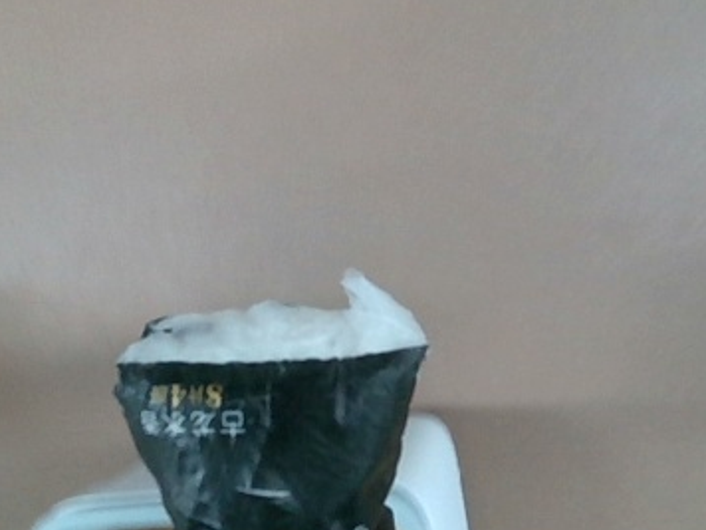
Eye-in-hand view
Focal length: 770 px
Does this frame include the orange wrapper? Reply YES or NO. NO
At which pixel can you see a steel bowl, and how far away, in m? Not in this picture
